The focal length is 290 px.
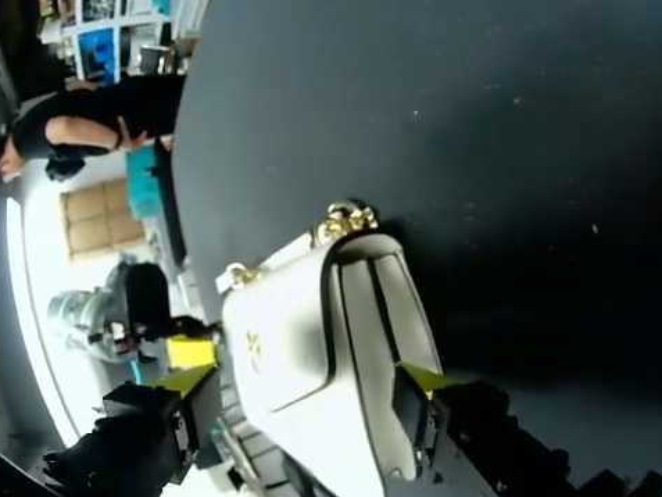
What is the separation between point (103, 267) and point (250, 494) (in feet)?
10.285

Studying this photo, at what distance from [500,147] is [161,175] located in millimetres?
1506

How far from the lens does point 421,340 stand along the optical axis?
0.124 metres

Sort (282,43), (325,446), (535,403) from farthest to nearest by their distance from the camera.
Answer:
(282,43)
(325,446)
(535,403)

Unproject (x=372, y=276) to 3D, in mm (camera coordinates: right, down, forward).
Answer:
(18, 12, 125)

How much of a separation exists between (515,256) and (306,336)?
0.092 m

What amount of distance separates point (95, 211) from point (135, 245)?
0.651 m

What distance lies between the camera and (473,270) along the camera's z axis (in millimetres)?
109

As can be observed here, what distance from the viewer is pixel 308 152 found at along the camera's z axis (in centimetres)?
18.6

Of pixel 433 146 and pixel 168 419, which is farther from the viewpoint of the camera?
pixel 433 146

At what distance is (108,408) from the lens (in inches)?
2.32

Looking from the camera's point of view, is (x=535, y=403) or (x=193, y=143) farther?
(x=193, y=143)

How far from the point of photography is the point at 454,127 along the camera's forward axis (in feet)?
0.335

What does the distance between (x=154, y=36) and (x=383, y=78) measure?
10.767 ft

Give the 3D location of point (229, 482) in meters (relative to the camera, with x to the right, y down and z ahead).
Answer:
(-1.111, 2.719, 2.462)

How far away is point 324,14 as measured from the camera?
0.454 feet

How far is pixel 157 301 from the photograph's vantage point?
0.298 metres

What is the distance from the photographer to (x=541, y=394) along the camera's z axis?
0.086 m

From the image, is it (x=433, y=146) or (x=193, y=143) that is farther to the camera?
(x=193, y=143)

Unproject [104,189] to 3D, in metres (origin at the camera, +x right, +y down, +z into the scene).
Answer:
(-2.491, -0.684, 2.517)

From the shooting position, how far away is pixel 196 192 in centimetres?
49.9

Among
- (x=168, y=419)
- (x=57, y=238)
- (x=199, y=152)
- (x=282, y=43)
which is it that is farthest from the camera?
(x=57, y=238)

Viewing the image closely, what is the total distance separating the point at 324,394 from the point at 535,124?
0.139 metres
